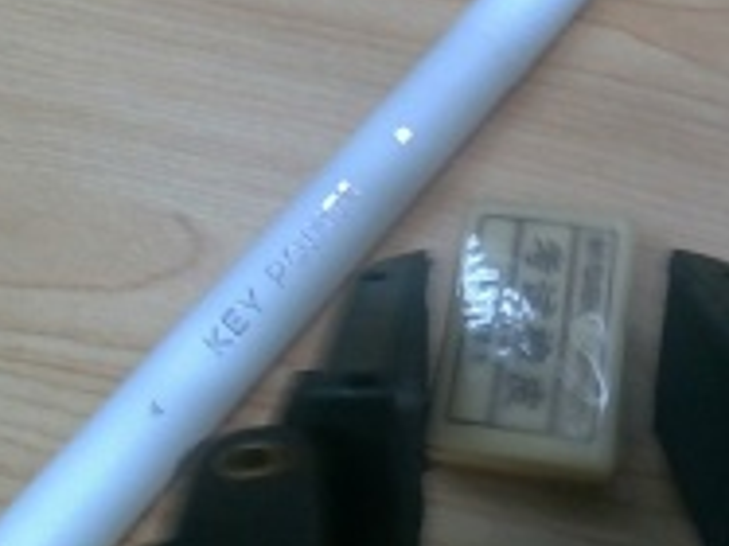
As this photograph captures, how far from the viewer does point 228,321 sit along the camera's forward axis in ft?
0.362

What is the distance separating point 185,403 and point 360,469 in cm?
3.9

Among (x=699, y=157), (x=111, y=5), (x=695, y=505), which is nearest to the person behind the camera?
(x=695, y=505)

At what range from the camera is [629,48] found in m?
0.128

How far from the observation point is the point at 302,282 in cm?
11.3

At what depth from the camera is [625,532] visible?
0.102 metres

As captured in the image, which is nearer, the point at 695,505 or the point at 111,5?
the point at 695,505

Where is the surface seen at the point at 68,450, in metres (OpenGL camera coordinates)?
(-0.036, -0.022, -0.109)

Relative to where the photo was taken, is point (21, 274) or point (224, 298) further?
point (21, 274)

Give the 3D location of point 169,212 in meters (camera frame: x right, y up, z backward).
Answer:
(-0.029, 0.009, -0.131)

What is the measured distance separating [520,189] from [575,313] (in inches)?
1.08

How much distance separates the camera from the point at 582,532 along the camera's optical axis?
103 mm

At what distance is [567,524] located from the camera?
10.4 centimetres

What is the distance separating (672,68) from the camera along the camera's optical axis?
0.412ft

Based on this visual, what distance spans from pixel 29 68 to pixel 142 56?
0.75 inches

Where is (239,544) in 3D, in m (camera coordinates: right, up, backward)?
(-0.009, -0.020, -0.062)

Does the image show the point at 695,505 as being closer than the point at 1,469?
Yes

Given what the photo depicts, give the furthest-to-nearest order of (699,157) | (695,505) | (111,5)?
(111,5), (699,157), (695,505)

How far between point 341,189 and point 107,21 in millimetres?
60

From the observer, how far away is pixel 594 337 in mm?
100

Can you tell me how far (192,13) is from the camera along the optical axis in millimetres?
145

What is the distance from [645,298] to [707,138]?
0.027m
